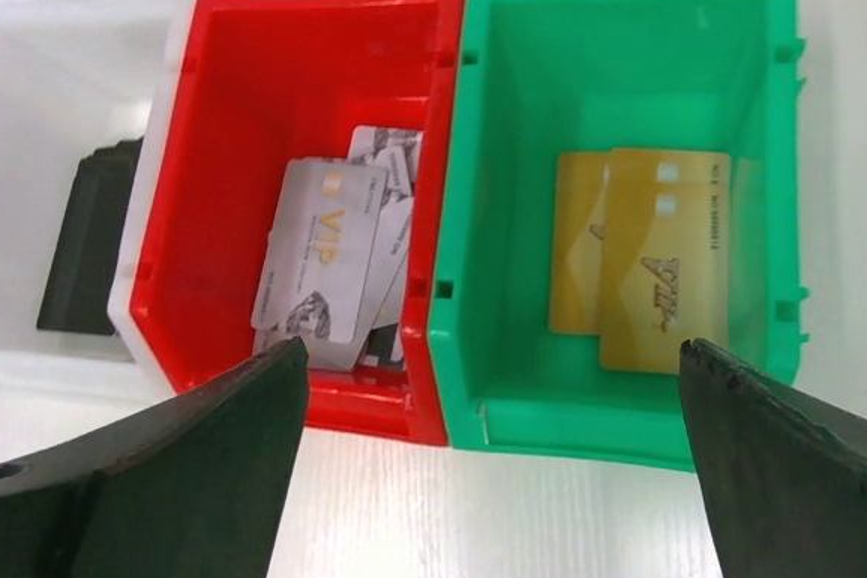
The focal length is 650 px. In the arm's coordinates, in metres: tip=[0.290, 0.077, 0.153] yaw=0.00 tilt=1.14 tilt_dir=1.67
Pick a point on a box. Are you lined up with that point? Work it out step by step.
Box: at (630, 59)
Spot straight below the gripper: (551, 387)
Error right in the picture ~ 0.037 m
Error up in the picture ~ 0.136 m
Picture right, in the arm's axes = (cos(yaw), sin(yaw)) = (cos(0.00), sin(0.00)) = (1.000, 0.000)
Picture up, in the arm's axes = (-sin(yaw), cos(yaw)) = (0.000, 1.000)
Move = error right * picture right + error up * picture up = 0.037 * (1.000, 0.000) + 0.136 * (0.000, 1.000) = (0.037, 0.136) m
New position = tip + move = (0.290, 0.077) + (0.037, 0.136) = (0.327, 0.213) m
Length of the move = sqrt(0.037**2 + 0.136**2) = 0.141 m
Lined up (within 0.02 m)? 0.141 >= 0.02, so no
